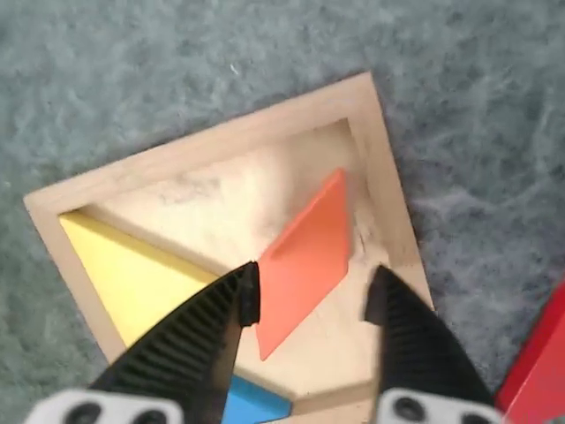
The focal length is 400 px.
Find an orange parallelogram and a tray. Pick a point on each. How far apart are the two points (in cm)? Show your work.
Orange parallelogram: at (305, 261), depth: about 13.2 cm
Tray: at (212, 140), depth: about 12.5 cm
Offset in the image plane: about 4.9 cm
Depth offset = 13.2 - 12.5 = 0.7 cm
Straight-line distance = sqrt(offset in the image plane^2 + depth offset^2) = sqrt(4.9^2 + 0.7^2) = 4.9 cm
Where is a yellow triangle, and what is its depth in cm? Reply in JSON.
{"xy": [133, 270], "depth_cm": 13.8}
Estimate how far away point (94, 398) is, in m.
0.072
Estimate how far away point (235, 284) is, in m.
0.115
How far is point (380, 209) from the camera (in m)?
0.129
